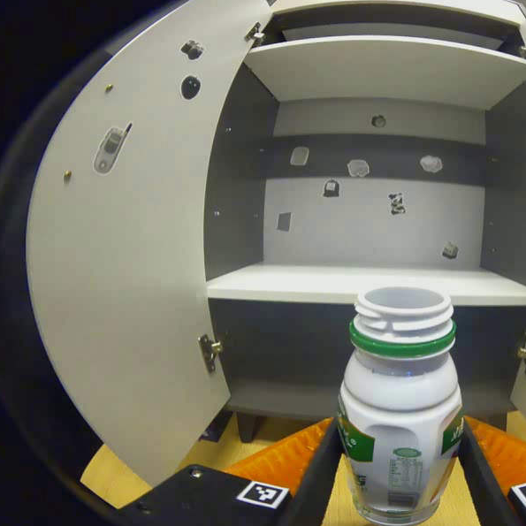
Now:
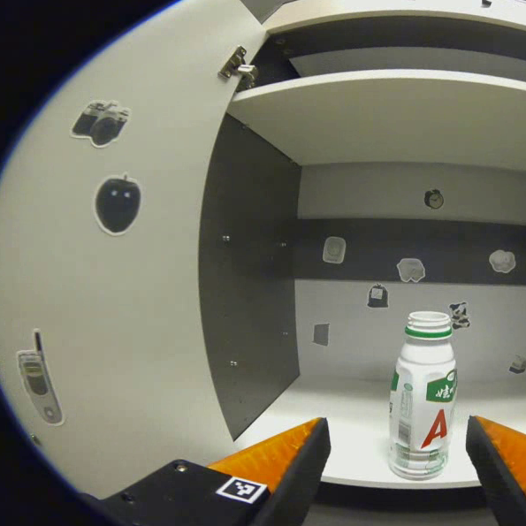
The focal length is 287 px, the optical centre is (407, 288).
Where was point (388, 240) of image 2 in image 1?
[342, 148]
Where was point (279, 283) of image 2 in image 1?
[255, 182]
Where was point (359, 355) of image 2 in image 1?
[314, 239]
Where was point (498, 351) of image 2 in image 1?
[430, 237]
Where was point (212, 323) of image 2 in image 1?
[213, 178]
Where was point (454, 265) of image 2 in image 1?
[393, 166]
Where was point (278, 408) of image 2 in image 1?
[245, 271]
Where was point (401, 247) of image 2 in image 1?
[351, 153]
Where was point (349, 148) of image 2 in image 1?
[318, 86]
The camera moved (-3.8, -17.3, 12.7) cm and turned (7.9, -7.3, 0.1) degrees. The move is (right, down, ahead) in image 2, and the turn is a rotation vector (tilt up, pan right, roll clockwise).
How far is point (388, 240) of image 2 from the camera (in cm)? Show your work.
Match in image 1: (342, 148)
Lens distortion: too large to triangulate
Depth ≈ 47.1 cm
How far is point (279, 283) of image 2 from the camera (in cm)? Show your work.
Match in image 1: (255, 182)
Lens distortion: too large to triangulate
Depth ≈ 41.6 cm
